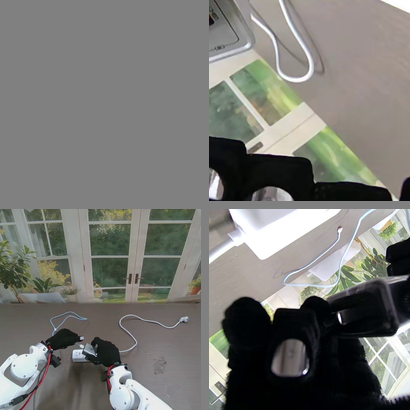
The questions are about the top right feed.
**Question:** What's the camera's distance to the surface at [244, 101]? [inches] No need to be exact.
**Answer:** 28

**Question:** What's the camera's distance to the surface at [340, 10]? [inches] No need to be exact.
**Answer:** 12

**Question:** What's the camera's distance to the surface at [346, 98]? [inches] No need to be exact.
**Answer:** 16

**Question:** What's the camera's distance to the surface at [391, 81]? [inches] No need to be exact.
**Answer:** 12

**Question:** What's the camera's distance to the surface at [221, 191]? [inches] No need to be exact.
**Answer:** 3

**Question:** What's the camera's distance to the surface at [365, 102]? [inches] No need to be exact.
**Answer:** 15

